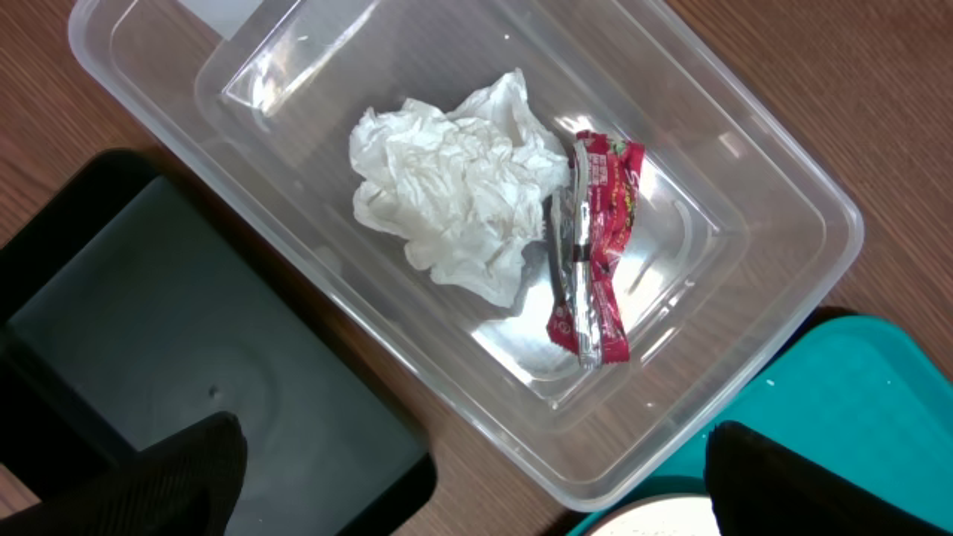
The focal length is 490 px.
(1) Is the fingertip distance to the teal tray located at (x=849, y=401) shorter than 20 cm? Return a boolean.
Solution: false
